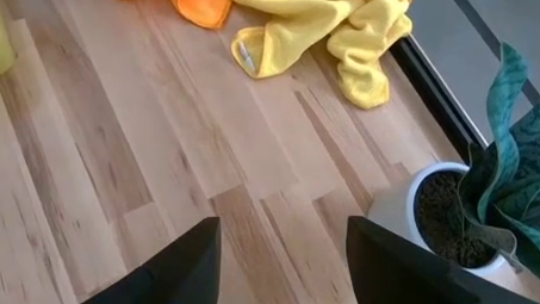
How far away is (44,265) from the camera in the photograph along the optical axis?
0.996ft

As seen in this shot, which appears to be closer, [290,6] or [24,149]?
[24,149]

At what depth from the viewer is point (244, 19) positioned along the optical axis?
0.443 metres

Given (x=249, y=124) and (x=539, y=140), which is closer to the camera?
(x=539, y=140)

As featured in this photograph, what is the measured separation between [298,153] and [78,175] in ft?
0.693

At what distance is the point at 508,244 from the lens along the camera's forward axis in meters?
0.219

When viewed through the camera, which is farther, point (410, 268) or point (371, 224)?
point (371, 224)

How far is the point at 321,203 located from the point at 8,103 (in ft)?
1.019

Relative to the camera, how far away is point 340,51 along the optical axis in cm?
42.0

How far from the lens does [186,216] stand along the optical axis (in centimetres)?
34.6

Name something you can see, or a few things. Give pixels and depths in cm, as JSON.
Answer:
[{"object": "crumpled yellow towel", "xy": [327, 17], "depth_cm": 40.8}, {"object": "plant", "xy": [531, 130], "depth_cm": 28.0}]

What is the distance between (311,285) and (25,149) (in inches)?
11.27

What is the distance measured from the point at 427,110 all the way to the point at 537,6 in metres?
2.071

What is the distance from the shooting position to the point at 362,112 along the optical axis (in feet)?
1.423

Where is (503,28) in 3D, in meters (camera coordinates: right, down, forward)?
(1.115, -0.592, 1.909)

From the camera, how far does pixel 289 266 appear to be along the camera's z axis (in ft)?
1.150

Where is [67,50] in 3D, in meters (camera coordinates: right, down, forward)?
(-0.204, -0.102, 0.380)

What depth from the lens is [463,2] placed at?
6.249ft
